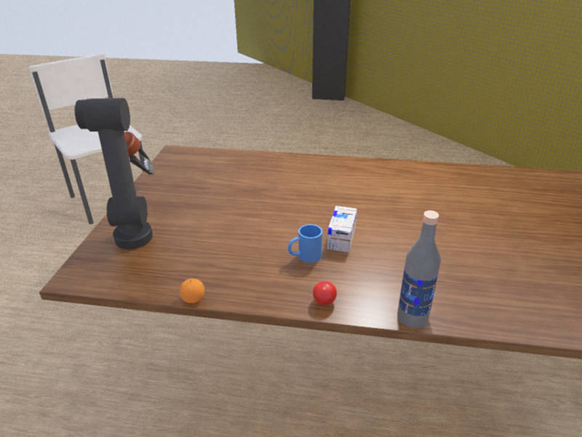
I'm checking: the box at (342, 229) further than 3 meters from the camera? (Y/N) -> N
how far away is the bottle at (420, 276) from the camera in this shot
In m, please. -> approx. 1.07 meters
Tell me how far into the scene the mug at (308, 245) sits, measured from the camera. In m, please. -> approx. 1.33 meters
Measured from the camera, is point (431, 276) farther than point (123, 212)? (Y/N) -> N
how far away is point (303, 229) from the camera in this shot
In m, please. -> approx. 1.37 meters
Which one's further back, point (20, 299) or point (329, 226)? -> point (20, 299)
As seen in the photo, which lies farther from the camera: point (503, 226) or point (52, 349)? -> point (52, 349)
